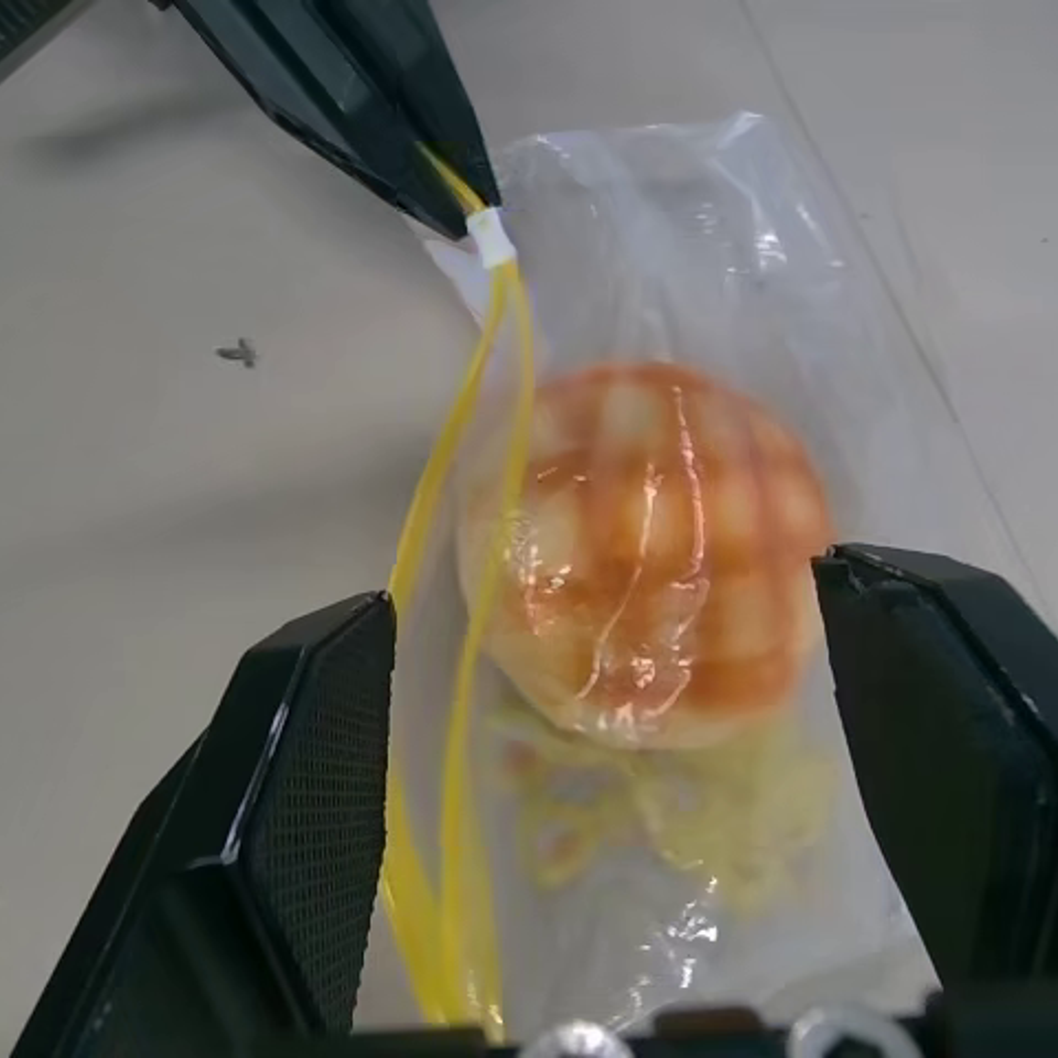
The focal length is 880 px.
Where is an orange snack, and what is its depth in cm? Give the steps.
Position in the image: (657, 627)
Opposite edges: (630, 745), (704, 376)
Apparent size = sqrt((704 - 630)^2 + (745 - 376)^2) = 376 px
Physical size ≈ 8.0 cm
Depth = focal length * physical size / apparent size = 880 * 8.0 / 376 = 18.7 cm
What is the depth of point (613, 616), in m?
0.17
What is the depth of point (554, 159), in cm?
23.9
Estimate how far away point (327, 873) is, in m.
0.07
